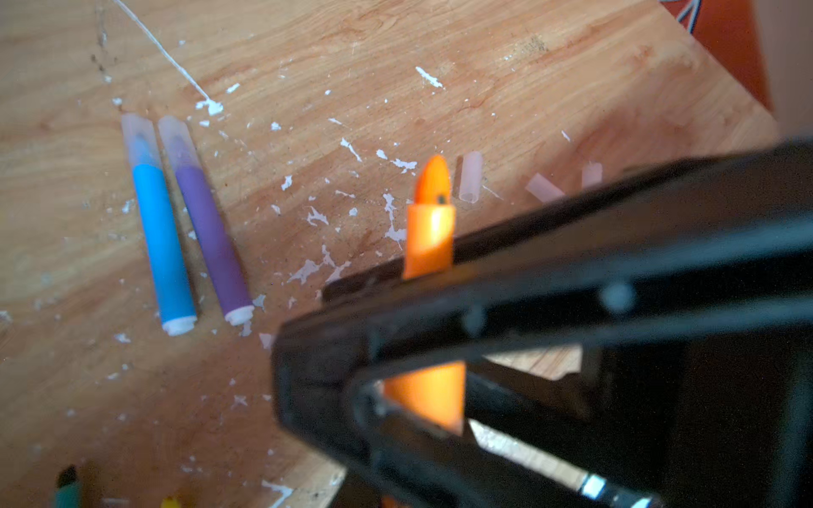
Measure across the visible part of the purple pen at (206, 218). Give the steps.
Real size ≈ 13.6 cm
Edges: (170, 116), (243, 323)
Size in pixels = sqrt((243 - 170)^2 + (323 - 116)^2) = 219 px
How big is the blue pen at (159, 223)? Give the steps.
Real size ≈ 13.6 cm
Edges: (137, 115), (182, 333)
Size in pixels = sqrt((182 - 137)^2 + (333 - 115)^2) = 223 px
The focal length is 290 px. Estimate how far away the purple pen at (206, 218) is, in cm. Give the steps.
Distance from the camera = focal length * real size / size in pixels = 290 * 13.6 / 219 = 18.0 cm
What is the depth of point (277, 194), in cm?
19.9
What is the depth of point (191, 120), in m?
0.202
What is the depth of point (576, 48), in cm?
31.5
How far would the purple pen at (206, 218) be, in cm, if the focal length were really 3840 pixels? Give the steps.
Distance from the camera = focal length * real size / size in pixels = 3840 * 13.6 / 219 = 238.5 cm
